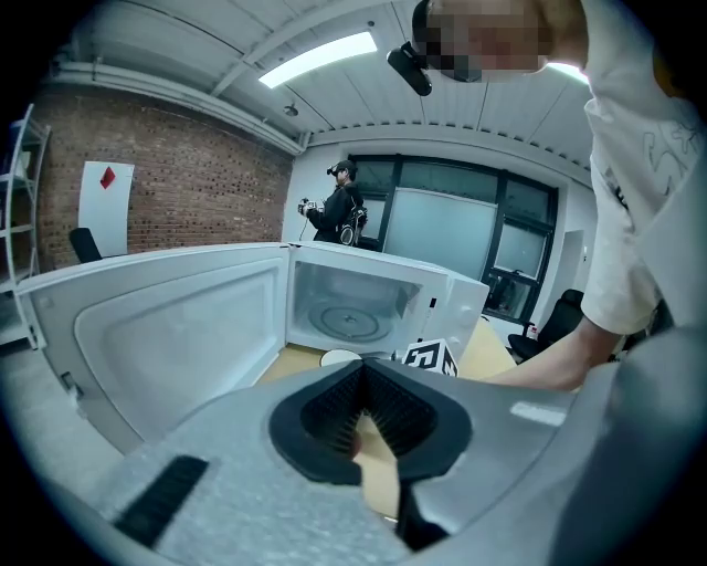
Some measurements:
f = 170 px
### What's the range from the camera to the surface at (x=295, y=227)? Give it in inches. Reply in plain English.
I'd estimate 120.8 inches.

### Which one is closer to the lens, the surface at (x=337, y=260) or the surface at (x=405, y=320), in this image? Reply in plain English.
the surface at (x=337, y=260)

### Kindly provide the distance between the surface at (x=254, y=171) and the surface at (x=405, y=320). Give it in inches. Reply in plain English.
Looks like 128.0 inches.

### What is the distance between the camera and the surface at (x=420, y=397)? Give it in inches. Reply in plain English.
Approximately 2.5 inches.

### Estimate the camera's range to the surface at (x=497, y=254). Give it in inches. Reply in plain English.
About 78.7 inches from the camera.

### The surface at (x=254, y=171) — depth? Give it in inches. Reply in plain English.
I'd say 88.8 inches.

